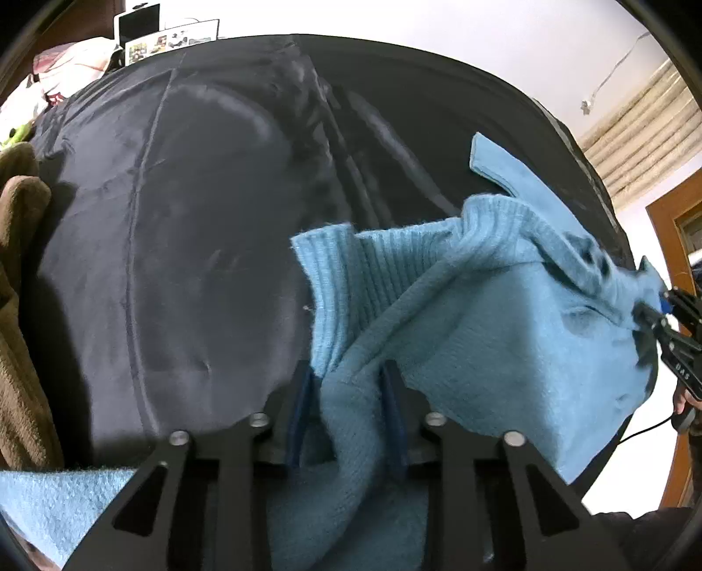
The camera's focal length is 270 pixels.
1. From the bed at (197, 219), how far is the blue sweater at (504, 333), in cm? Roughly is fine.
19 cm
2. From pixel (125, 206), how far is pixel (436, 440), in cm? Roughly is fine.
21 cm
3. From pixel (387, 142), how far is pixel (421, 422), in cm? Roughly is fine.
20 cm
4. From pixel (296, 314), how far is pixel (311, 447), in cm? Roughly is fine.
7 cm
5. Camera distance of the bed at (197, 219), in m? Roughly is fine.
0.14 m
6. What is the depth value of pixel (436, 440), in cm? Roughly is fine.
7 cm
